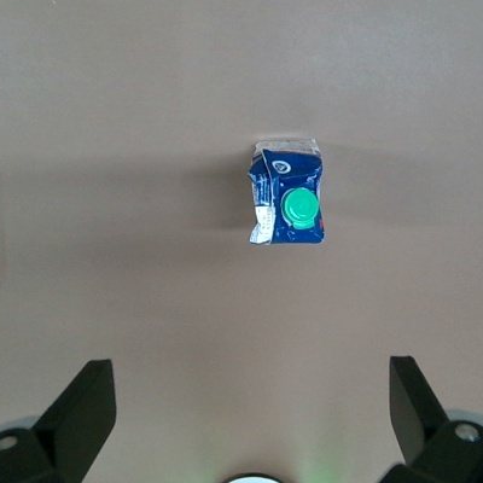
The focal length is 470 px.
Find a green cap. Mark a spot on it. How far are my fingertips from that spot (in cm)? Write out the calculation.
Where the fingertips would meet: pixel (252, 365), depth ≈ 16.4 cm
Green cap: pixel (300, 202), depth ≈ 39.8 cm
Forward = object depth - fingertip depth = 39.8 - 16.4 = 23.4 cm
Right of the fingertips ≈ 2.5 cm
Down from the fingertips ≈ -5.4 cm
Total distance = sqrt(forward^2 + right^2 + down^2) = sqrt(23.4^2 + 2.5^2 + (-5.4)^2) = 24.1 cm
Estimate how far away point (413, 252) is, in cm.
61.9
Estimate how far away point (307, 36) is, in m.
0.566
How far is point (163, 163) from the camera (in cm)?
59.8
